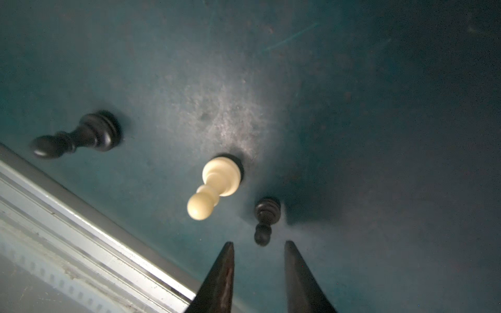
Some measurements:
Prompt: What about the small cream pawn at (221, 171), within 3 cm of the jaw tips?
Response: no

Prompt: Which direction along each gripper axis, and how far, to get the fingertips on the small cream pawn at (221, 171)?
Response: left 1.7 cm / up 3.9 cm / forward 1.7 cm

